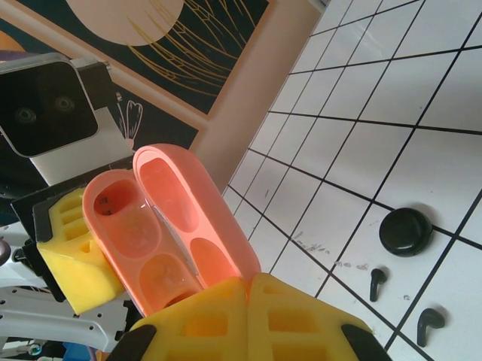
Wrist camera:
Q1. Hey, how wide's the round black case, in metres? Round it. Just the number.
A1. 0.05

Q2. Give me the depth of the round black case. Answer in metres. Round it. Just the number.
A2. 0.28

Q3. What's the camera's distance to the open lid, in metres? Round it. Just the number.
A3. 0.09

